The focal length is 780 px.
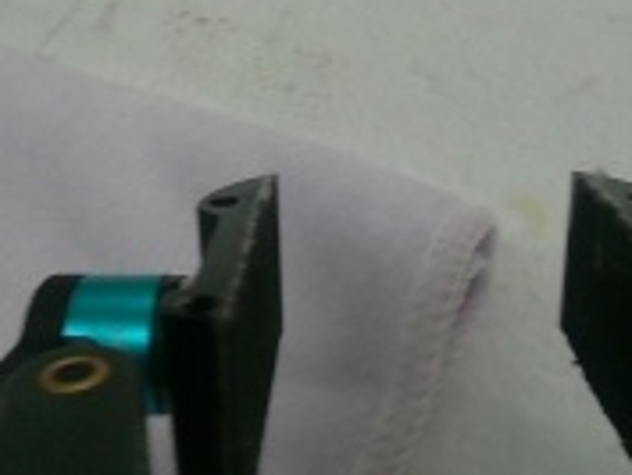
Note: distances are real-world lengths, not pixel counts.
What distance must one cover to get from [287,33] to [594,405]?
10.6 centimetres

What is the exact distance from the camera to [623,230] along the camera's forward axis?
0.085 m

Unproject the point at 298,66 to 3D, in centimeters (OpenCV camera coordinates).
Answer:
(-0.4, -3.9, 17.5)

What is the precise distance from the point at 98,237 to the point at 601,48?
11.3 cm

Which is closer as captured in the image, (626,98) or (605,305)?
(605,305)

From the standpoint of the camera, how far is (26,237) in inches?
6.45

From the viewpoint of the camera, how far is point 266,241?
0.092 meters

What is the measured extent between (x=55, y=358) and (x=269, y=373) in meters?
0.028

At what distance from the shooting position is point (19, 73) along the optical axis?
18.6 cm

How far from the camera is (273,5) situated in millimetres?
186

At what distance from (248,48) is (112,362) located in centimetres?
12.3

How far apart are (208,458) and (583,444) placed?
72mm

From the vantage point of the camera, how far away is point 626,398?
0.280 ft

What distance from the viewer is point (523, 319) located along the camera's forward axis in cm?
13.5

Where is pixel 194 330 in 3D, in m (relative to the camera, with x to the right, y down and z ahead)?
(-0.011, 0.008, 0.072)

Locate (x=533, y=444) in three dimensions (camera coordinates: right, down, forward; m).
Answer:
(0.035, 0.033, 0.125)

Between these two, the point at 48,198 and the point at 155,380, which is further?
the point at 48,198

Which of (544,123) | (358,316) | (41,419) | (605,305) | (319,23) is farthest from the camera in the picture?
(319,23)

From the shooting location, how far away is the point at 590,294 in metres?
0.094

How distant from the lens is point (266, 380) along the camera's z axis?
8.8 cm

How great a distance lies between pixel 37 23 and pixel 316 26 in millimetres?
73

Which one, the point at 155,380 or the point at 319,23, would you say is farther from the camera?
the point at 319,23

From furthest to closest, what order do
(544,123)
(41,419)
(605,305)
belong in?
1. (544,123)
2. (605,305)
3. (41,419)
